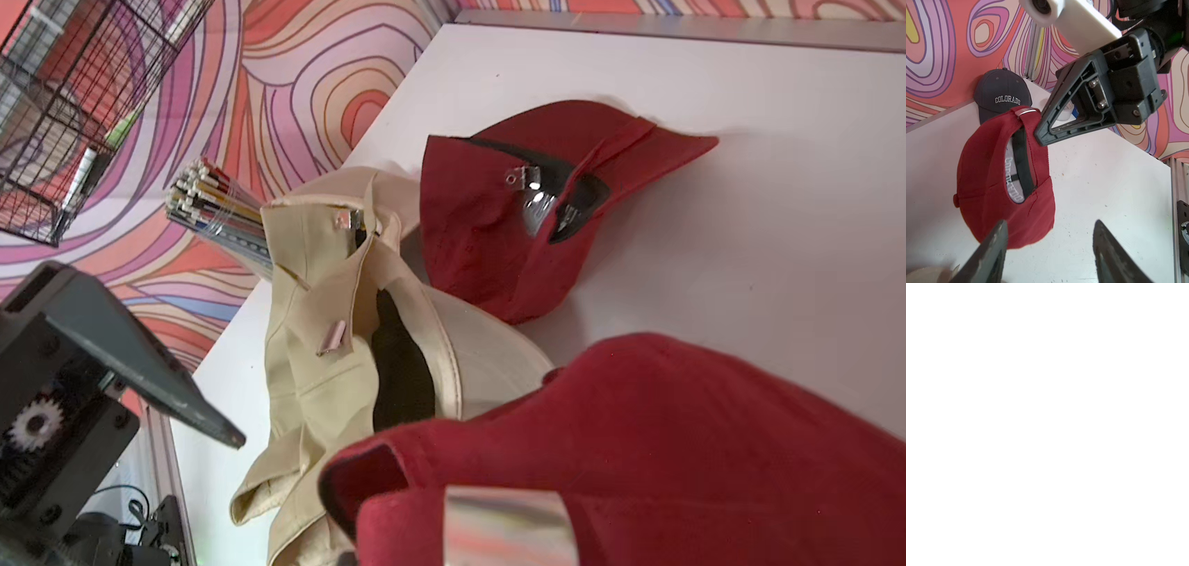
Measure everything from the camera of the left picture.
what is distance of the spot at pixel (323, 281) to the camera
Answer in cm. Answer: 31.4 cm
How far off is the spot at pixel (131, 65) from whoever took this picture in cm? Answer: 50.3 cm
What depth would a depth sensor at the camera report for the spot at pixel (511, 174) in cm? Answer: 43.1 cm
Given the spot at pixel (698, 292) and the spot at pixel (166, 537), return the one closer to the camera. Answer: the spot at pixel (698, 292)
